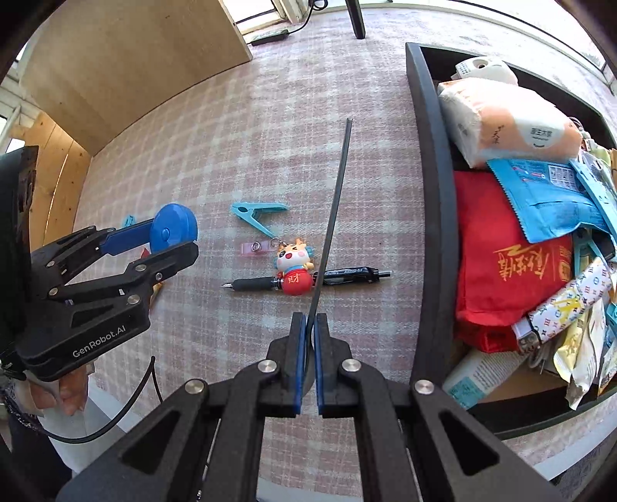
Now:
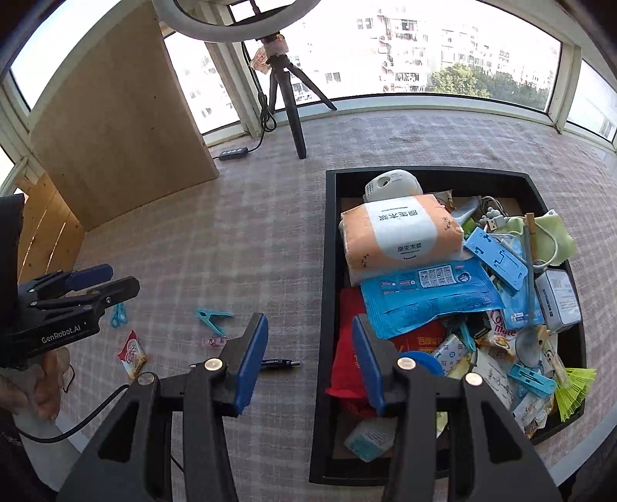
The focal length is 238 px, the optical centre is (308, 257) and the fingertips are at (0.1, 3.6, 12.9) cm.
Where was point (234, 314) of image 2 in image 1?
[289, 206]
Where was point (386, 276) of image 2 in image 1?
[515, 161]
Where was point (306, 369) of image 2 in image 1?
[397, 283]
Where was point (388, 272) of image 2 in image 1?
[516, 157]
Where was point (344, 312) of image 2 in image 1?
[469, 200]
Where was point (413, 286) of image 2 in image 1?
[545, 181]
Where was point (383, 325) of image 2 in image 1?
[535, 221]
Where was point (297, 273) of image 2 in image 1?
[378, 152]
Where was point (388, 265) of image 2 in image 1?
[518, 147]
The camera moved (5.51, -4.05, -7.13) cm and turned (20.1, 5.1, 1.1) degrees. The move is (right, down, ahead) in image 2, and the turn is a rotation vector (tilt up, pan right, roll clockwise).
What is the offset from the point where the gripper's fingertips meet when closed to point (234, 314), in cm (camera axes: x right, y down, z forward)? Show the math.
Match in image 1: (289, 206)
Lens distortion: too large to triangulate
Estimated depth ~ 27.5 cm
Right of the camera ~ -9.1 cm
Down from the camera ~ 7.0 cm
From the fingertips = (right, down, depth) - fingertips = (-9.1, 7.0, 27.5) - (0.1, 3.6, 12.9) = (-9.2, 3.4, 14.6) cm
Would closing now pinch that exact spot? no
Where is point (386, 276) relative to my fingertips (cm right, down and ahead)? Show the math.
Match in image 1: (515, 161)
Lens distortion: too large to triangulate
Estimated depth ~ 19.8 cm
Right of the camera ~ 6.8 cm
Down from the camera ~ 1.6 cm
From the fingertips = (right, down, depth) - fingertips = (6.8, 1.6, 19.8) - (0.1, 3.6, 12.9) = (6.7, -2.0, 6.9) cm
Would closing now pinch that exact spot? no
